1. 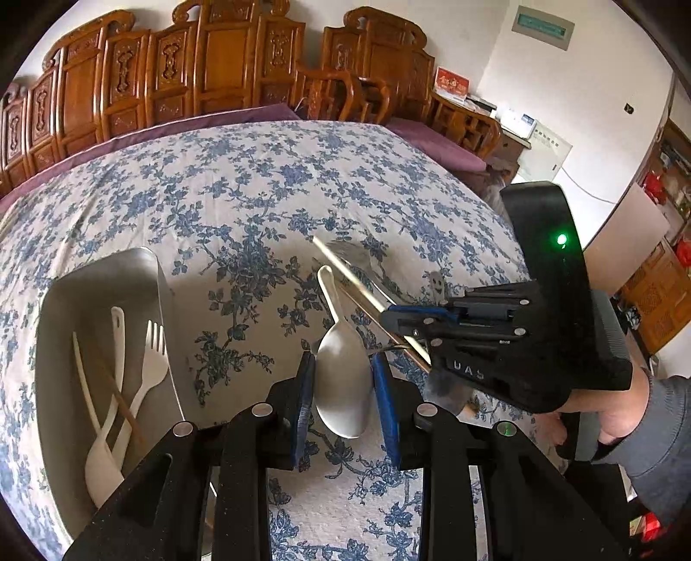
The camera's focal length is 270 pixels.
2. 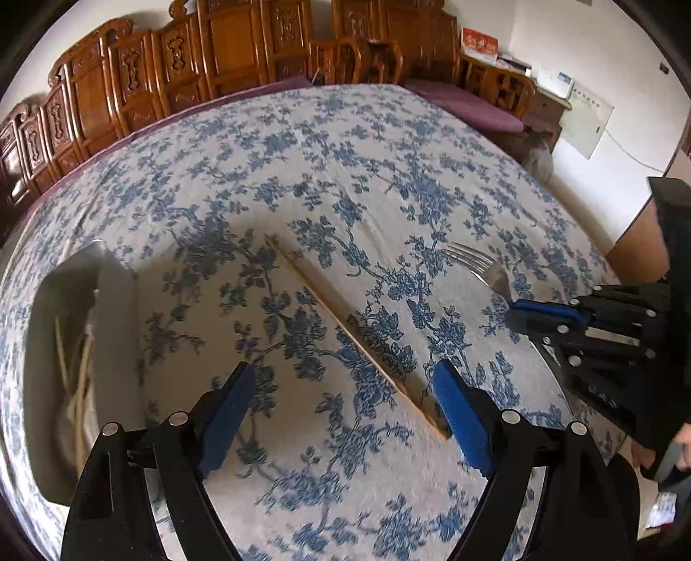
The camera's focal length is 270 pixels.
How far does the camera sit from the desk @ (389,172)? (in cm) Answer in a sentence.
Measured from the camera, the desk @ (389,172) is 28 centimetres away.
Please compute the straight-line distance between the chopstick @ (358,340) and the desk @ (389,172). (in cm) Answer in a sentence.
Going straight from the chopstick @ (358,340) to the desk @ (389,172) covers 20 centimetres.
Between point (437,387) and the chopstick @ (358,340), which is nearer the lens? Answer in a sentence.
Depth-wise, of the chopstick @ (358,340) and point (437,387), the nearer is point (437,387).
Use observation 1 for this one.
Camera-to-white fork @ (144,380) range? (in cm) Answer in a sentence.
The camera sees the white fork @ (144,380) at a depth of 14 centimetres.
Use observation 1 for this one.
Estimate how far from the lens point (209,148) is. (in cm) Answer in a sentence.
From the lens, point (209,148) is about 38 centimetres away.
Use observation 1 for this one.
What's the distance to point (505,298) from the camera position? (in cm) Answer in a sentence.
Point (505,298) lies at roughly 17 centimetres from the camera.
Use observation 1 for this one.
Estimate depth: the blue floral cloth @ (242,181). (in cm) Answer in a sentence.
The camera is separated from the blue floral cloth @ (242,181) by 32 centimetres.
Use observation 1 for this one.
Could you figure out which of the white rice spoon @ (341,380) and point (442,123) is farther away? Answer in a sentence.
Depth comparison of the white rice spoon @ (341,380) and point (442,123): the farther is point (442,123).
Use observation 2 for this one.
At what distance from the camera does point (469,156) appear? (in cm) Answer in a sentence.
Point (469,156) lies at roughly 32 centimetres from the camera.
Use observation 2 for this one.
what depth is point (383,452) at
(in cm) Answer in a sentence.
Seen from the camera, point (383,452) lies at a depth of 14 centimetres.
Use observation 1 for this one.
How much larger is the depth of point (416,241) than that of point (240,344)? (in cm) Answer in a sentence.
The front-to-back separation from point (240,344) back to point (416,241) is 13 centimetres.
